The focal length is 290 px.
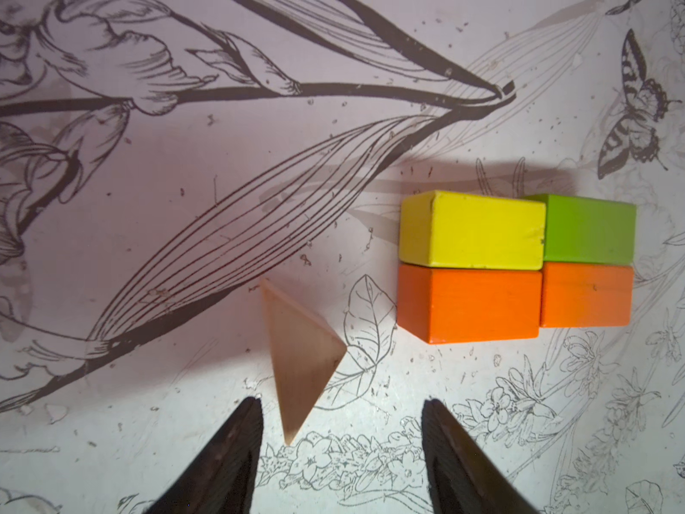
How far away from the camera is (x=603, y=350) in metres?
0.189

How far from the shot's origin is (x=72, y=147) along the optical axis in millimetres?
110

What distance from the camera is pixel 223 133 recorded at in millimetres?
123

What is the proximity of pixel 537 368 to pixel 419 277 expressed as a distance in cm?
11.1

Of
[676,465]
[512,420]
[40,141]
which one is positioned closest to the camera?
[40,141]

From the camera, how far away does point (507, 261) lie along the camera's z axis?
0.129 meters

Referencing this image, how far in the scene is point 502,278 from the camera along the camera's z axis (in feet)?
0.421

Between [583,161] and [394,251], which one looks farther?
[583,161]

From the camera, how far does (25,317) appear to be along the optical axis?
0.109 meters

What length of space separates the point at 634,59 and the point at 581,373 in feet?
0.637

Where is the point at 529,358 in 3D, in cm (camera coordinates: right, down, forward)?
(11.3, 5.7, 17.3)

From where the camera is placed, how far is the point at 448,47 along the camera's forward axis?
0.149 metres

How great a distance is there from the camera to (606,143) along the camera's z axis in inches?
7.15

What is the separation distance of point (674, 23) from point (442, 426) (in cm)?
29.9

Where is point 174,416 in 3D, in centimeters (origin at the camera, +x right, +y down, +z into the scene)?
(-7.1, 6.3, 12.4)

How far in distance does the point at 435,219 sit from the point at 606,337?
0.167 meters

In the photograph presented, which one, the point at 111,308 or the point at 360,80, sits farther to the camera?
the point at 360,80
